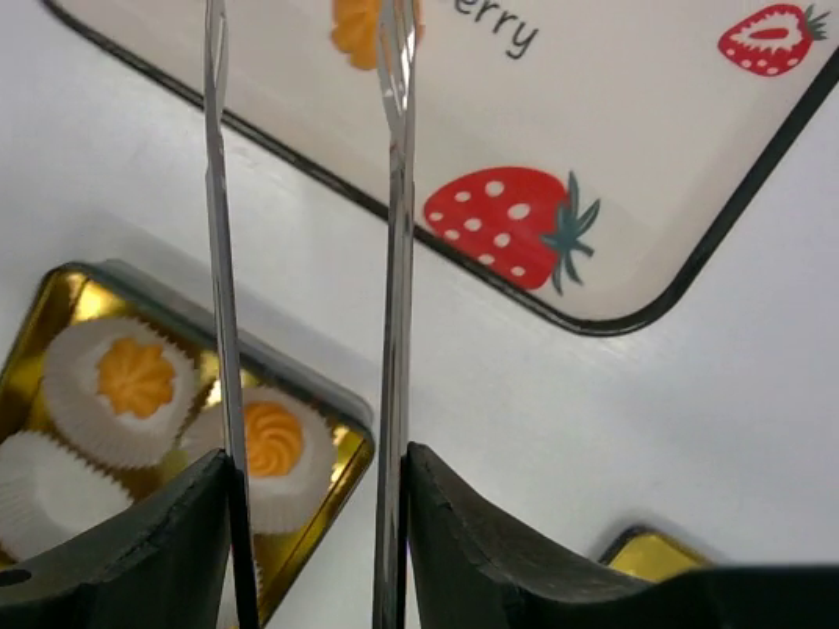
How far forward is the gold tin @ column 75, row 290, measured from the fingertips along where the gripper points? Use centimetres. 13.2 cm or so.
Along the line the hand is pointing, how far ahead of the fingertips does the white strawberry-printed tray @ column 600, row 136 lie? Use centimetres. Something like 19.5 cm.
Project the fingertip-to-printed strawberry @ column 511, row 218 vector onto the approach axis: how long is it? Use centimetres. Roughly 17.5 cm.
